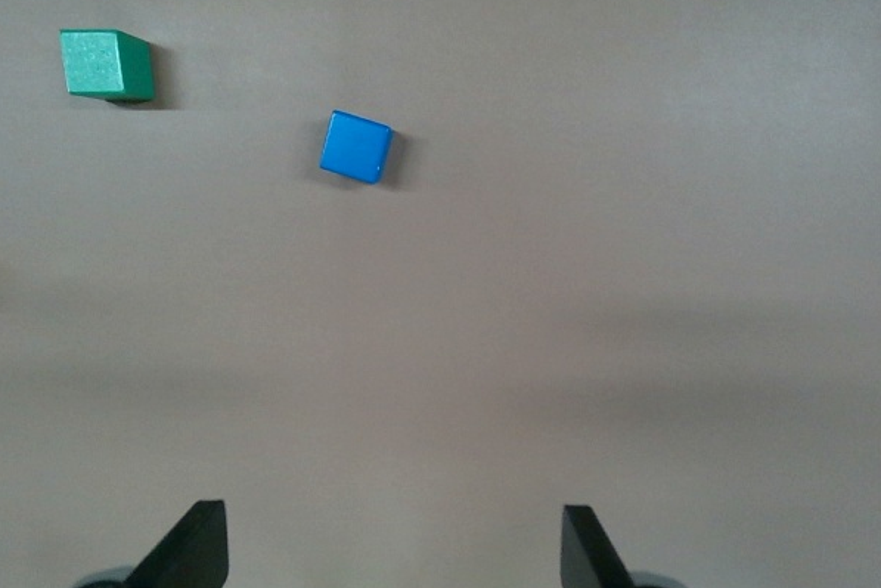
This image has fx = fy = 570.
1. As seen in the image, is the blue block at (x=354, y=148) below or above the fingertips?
above
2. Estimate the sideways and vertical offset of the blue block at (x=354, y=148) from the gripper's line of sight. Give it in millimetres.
55 to the left, 158 up
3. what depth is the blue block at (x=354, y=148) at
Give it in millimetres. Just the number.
479
